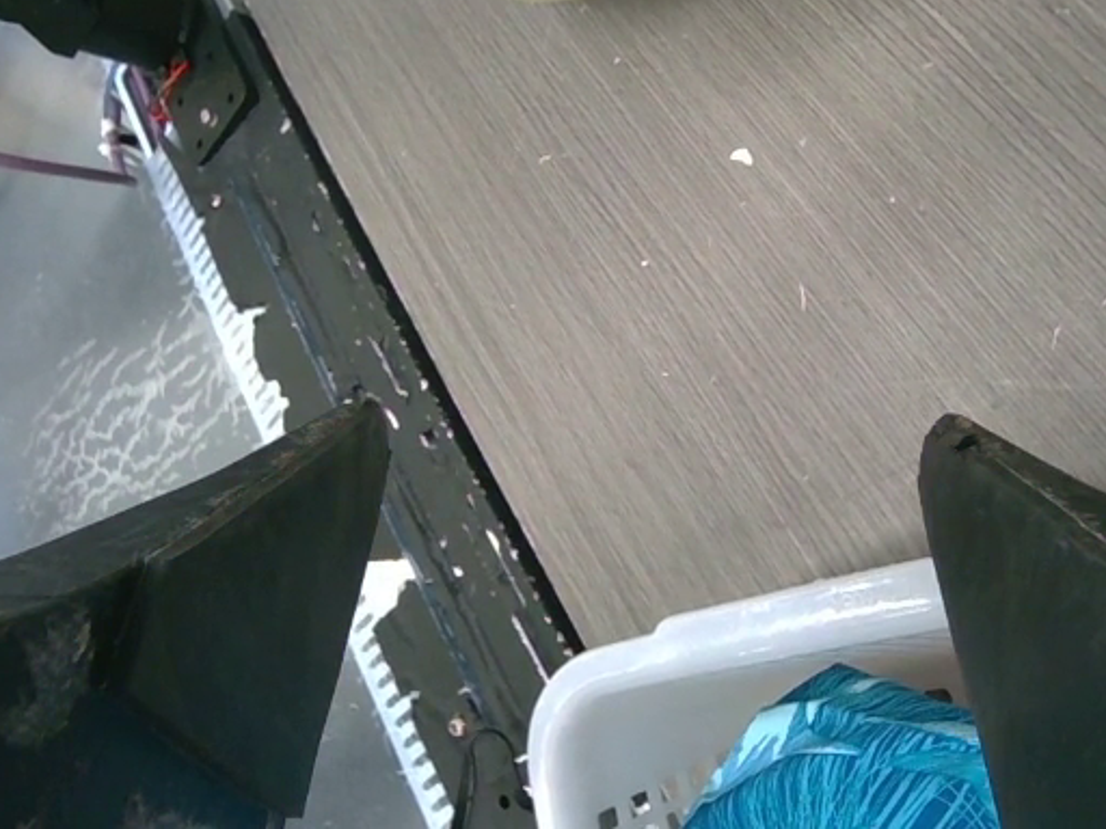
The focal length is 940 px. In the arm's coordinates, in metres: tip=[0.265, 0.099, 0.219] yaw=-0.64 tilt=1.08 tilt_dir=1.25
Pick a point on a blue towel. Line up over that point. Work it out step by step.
Blue towel: pixel (858, 754)
Spot straight below the gripper: (960, 430)
Gap right in the image ≈ -0.006 m
Gap up in the image ≈ -0.083 m
Image right, in the arm's axes = (cos(yaw), sin(yaw)) = (cos(-0.64), sin(-0.64)) = (0.802, -0.597)
Image up, in the arm's axes = (-sin(yaw), cos(yaw)) = (0.597, 0.802)
Move = gap right * image right + gap up * image up = -0.006 * (0.802, -0.597) + (-0.083) * (0.597, 0.802) = (-0.054, -0.063) m
New position = tip + move = (0.265, 0.099) + (-0.054, -0.063) = (0.211, 0.036) m
Distance to move = sqrt((-0.054)^2 + (-0.063)^2) = 0.083 m
Lined up before the move (within 0.02 m)? 0.083 >= 0.02, so no
